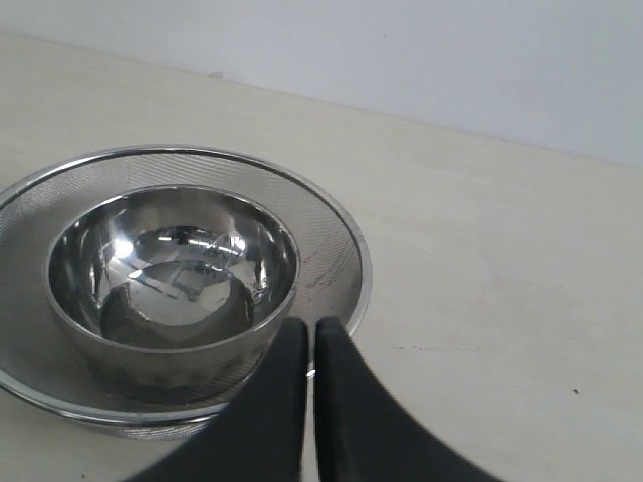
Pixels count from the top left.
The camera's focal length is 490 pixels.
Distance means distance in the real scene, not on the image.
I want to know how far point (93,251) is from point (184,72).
44.7 centimeters

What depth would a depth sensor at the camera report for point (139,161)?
36.4 centimeters

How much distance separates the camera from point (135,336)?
28.5 centimeters

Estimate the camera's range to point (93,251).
30.2 centimeters

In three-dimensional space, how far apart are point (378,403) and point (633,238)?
52.6 centimeters

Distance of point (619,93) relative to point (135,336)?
58.7 centimeters

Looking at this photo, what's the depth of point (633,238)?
50.6 centimeters

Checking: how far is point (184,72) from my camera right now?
68.6 centimeters

